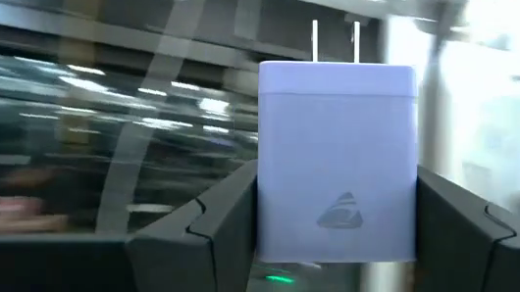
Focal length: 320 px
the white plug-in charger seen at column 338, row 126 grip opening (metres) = 0.04
